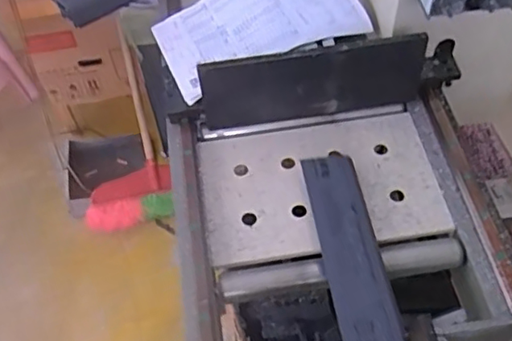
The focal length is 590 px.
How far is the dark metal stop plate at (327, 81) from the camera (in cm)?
79.6
